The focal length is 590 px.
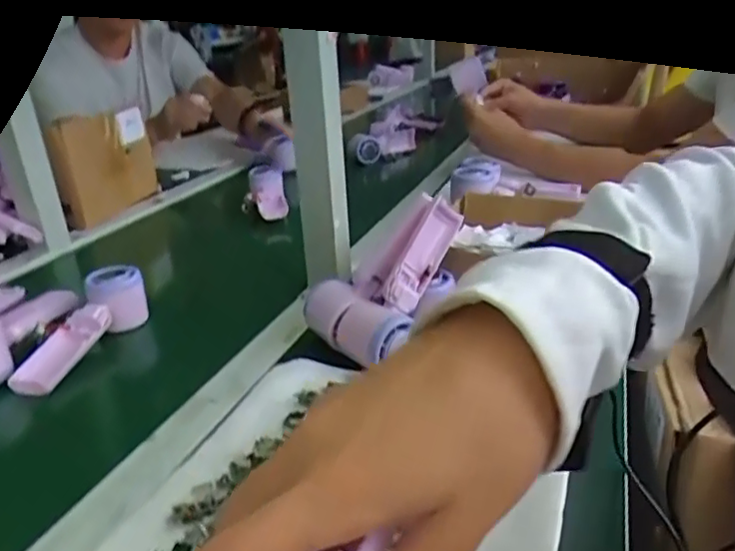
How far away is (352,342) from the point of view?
1.676 feet

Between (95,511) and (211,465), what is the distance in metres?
0.078

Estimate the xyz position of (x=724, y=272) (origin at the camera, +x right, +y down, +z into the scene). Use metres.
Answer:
(0.179, -0.002, 0.298)

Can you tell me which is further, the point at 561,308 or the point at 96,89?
the point at 96,89

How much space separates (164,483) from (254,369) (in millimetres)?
158

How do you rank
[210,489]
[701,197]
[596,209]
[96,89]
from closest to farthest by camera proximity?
[596,209] < [701,197] < [210,489] < [96,89]

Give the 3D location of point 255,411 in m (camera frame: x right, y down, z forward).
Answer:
(-0.086, 0.104, 0.453)

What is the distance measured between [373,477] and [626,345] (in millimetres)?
104

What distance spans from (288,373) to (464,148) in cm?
65.8

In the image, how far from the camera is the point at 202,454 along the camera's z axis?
407 millimetres

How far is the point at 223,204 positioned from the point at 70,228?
499 mm

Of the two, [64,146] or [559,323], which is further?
[64,146]

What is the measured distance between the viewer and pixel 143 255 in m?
1.087

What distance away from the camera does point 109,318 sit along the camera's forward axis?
585 mm

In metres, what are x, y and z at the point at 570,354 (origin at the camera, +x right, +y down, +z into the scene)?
(0.069, 0.027, 0.200)

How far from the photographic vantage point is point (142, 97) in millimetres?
1383

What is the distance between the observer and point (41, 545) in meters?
0.367

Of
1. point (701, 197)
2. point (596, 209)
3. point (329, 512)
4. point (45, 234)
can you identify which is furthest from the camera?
point (45, 234)

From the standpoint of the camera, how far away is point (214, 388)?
1.675 feet

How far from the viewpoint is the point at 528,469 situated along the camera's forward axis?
0.198 meters

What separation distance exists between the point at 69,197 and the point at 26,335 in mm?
337

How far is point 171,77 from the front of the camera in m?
1.368

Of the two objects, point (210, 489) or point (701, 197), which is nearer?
point (701, 197)
